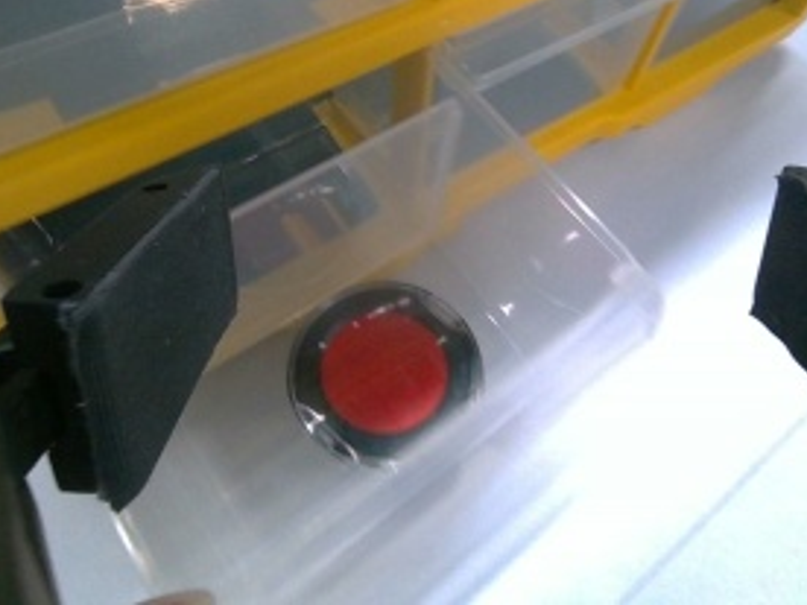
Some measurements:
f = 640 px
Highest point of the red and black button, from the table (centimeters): 3.7
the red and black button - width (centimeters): 5.7
